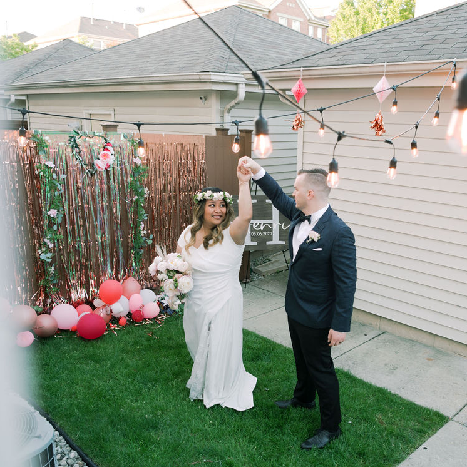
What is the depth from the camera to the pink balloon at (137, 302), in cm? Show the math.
Opposite edges: (133, 294), (133, 312)
Real span across the view ≈ 23.8 cm
Span in pixels = 312 - 294 = 18 px
Focal length ≈ 460 px
Distance from the camera = focal length * real span / span in pixels = 460 * 23.8 / 18 = 608.2 cm
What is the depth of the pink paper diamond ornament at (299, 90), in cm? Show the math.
Opposite edges: (300, 78), (297, 103)
Real span across the view ≈ 30.8 cm
Span in pixels = sqrt((300 - 297)^2 + (103 - 78)^2) = 25 px
Distance from the camera = focal length * real span / span in pixels = 460 * 30.8 / 25 = 566.7 cm
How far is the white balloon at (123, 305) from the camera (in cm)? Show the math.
Opposite edges: (121, 296), (125, 315)
Real span across the view ≈ 25.5 cm
Span in pixels = sqrt((125 - 121)^2 + (315 - 296)^2) = 19 px
Distance from the camera = focal length * real span / span in pixels = 460 * 25.5 / 19 = 617.4 cm
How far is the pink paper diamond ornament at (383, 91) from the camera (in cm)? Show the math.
Opposite edges: (384, 75), (380, 103)
Real span across the view ≈ 31.1 cm
Span in pixels = sqrt((384 - 380)^2 + (103 - 75)^2) = 28 px
Distance from the camera = focal length * real span / span in pixels = 460 * 31.1 / 28 = 510.9 cm
